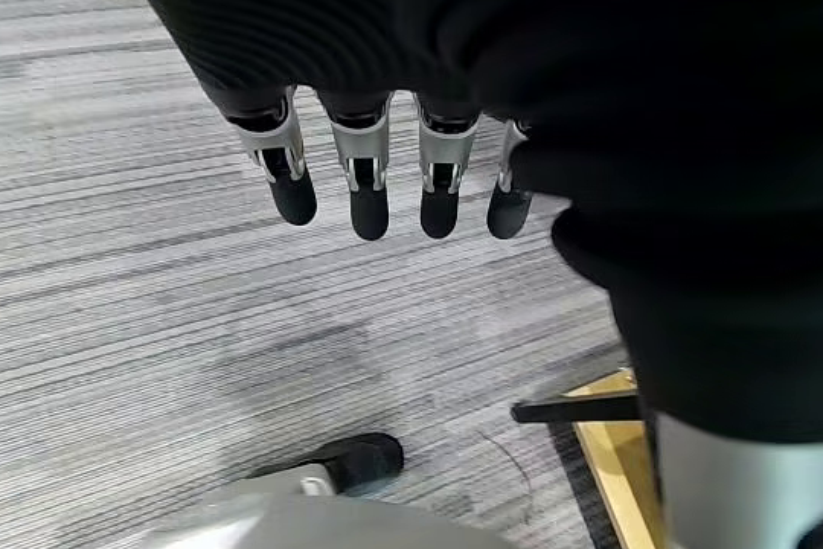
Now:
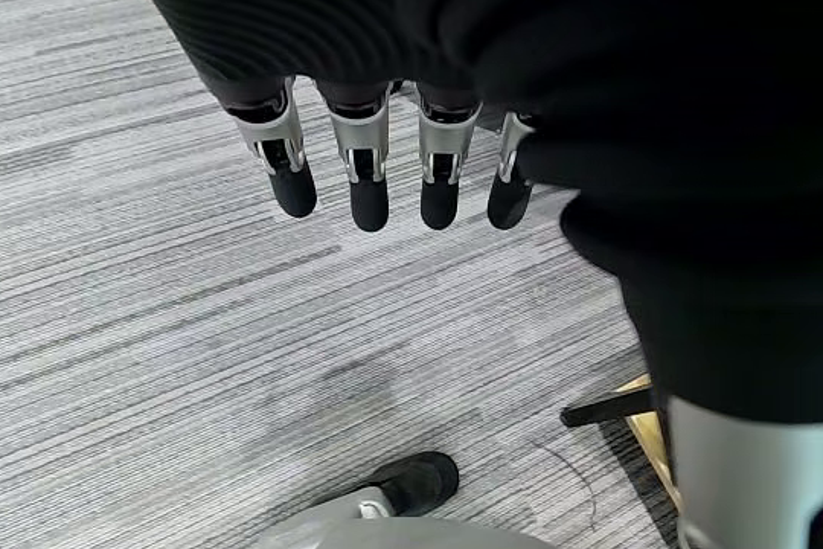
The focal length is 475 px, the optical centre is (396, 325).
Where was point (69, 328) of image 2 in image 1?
[7, 264]
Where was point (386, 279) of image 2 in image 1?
[354, 254]
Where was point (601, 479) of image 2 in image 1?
[541, 476]
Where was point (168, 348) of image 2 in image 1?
[114, 298]
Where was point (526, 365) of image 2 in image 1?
[484, 357]
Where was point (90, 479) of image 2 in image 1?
[19, 425]
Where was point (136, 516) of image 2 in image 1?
[65, 468]
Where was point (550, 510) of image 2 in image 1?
[488, 500]
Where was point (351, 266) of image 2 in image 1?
[319, 234]
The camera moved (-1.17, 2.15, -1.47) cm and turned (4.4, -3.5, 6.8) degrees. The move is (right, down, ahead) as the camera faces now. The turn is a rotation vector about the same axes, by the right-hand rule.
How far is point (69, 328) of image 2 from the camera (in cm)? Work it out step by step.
In image 1: (7, 264)
Lens distortion: small
Corrected for the turn = (7, 264) rotated by (-4.4, 3.5, -6.8) degrees = (52, 345)
Parallax in x = 52 - 69 = -17 px
Pixels from centre = 52 - 396 = -344 px
Depth = (focal length * move right - pixels from centre * move ahead) / parallax = (475 * (-1.17) - (-344) * (-1.47)) / (-17) = (-555.75 - 505.68) / (-17) = -1061.43 / (-17) = 62.4 cm
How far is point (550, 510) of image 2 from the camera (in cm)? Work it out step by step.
In image 1: (488, 500)
Lens distortion: small
Corrected for the turn = (488, 500) rotated by (-4.4, 3.5, -6.8) degrees = (545, 531)
Parallax in y = 531 - 510 = 21 px
Pixels from centre = 531 - 325 = 206 px
Depth = (focal length * move down - pixels from centre * move ahead) / parallax = (475 * 2.15 - 206 * (-1.47)) / 21 = (1021.25 - (-302.82)) / 21 = 1324.07 / 21 = 63.1 cm
